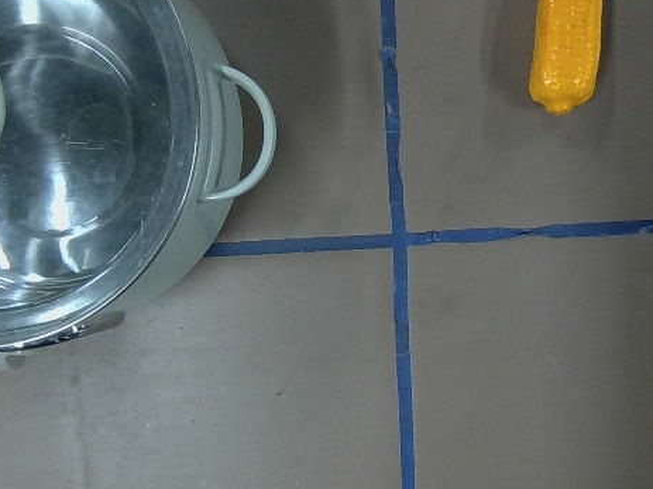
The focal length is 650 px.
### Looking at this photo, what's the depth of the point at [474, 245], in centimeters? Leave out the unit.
46.2

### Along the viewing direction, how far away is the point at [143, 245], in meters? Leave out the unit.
0.345

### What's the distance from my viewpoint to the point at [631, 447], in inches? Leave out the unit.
18.4

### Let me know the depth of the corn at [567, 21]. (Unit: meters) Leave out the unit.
0.414

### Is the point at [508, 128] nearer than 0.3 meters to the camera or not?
No

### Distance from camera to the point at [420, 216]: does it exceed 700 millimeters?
No

